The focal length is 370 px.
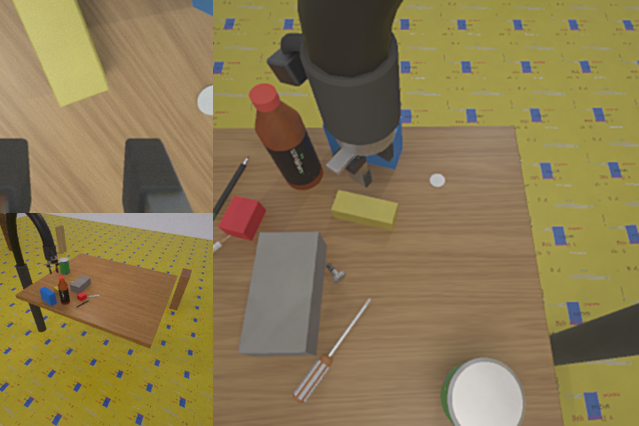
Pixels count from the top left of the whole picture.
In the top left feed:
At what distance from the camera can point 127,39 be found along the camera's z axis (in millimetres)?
241

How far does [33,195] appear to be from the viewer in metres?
0.283

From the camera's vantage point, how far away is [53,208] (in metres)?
0.290

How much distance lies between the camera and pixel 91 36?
23.8 centimetres

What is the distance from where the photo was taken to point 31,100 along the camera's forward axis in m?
0.252

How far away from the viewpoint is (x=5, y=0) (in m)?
0.224
